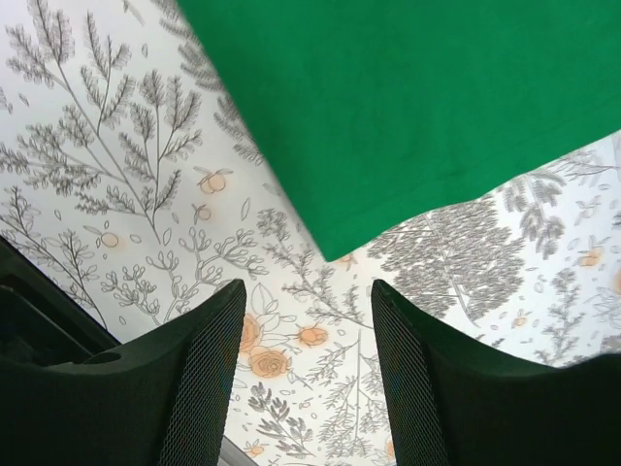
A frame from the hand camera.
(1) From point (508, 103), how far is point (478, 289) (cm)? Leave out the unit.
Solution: 12.8
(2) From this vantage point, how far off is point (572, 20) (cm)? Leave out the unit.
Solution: 18.7
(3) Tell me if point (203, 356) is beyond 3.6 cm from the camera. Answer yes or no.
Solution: yes
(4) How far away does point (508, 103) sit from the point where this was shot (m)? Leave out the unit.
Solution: 0.203
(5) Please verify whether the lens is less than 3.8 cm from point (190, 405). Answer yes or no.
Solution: no
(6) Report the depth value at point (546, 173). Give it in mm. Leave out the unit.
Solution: 230
